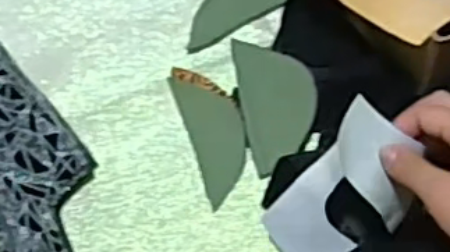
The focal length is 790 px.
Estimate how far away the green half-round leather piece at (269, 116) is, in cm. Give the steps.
Endpoints: (250, 43), (265, 177)
Physical size ~ 10.3 cm
Apparent size = sqrt((265 - 250)**2 + (177 - 43)**2) = 135 px
Depth = focal length * physical size / apparent size = 790 * 10.3 / 135 = 60.3 cm
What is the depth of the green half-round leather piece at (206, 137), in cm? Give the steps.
Endpoints: (173, 68), (220, 207)
Physical size ~ 11.2 cm
Apparent size = sqrt((220 - 173)**2 + (207 - 68)**2) = 147 px
Depth = focal length * physical size / apparent size = 790 * 11.2 / 147 = 60.2 cm
